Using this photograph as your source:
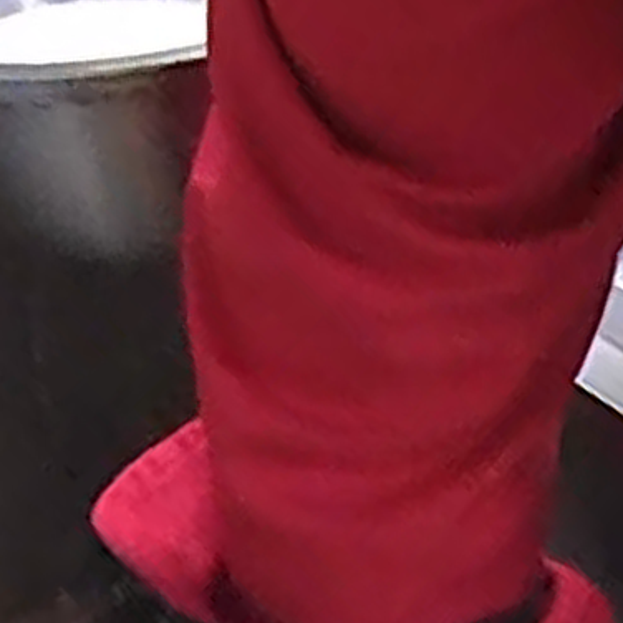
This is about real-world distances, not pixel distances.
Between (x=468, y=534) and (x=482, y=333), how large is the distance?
84 millimetres

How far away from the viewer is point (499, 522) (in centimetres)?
36.1

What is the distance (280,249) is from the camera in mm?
299

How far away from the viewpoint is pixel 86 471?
63.5cm

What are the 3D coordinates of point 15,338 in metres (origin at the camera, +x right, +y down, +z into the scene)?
(-0.139, 0.013, 0.580)

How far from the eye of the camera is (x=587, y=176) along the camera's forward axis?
0.907ft

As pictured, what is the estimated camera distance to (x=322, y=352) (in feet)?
1.019

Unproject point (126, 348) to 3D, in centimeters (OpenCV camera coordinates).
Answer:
(-9.2, 1.9, 61.6)

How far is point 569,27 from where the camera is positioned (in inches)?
9.81

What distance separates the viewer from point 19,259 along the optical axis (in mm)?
559

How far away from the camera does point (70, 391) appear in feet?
2.007

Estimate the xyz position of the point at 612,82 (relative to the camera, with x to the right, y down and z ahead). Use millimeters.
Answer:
(65, -50, 265)

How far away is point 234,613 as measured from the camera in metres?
0.358
